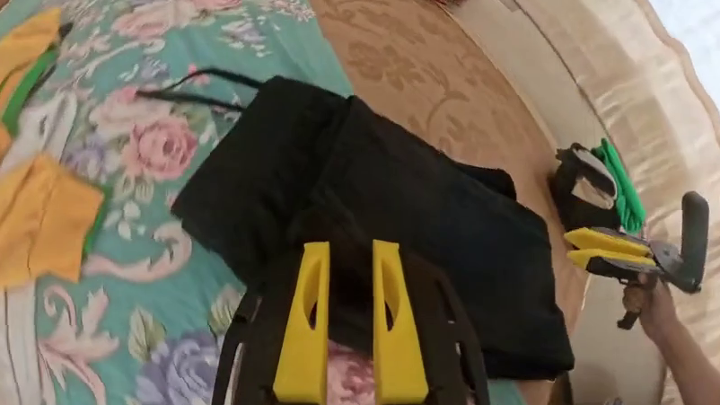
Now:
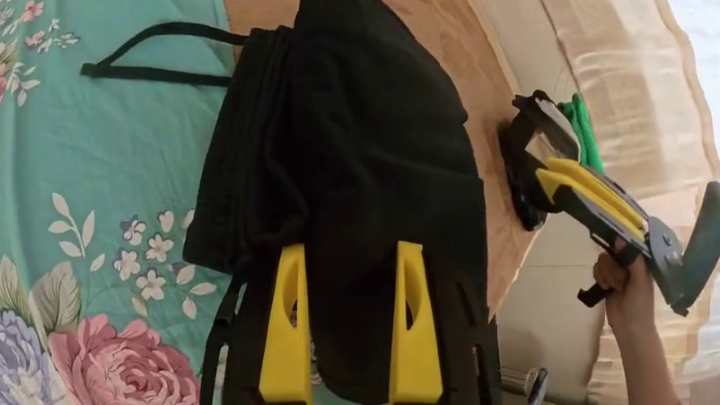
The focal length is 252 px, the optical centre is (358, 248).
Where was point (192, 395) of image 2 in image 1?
hidden
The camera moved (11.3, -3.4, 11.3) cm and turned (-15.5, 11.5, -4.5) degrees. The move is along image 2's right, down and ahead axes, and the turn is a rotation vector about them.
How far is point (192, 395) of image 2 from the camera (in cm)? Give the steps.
In image 1: hidden, so can't triangulate
Depth ≈ 16.2 cm
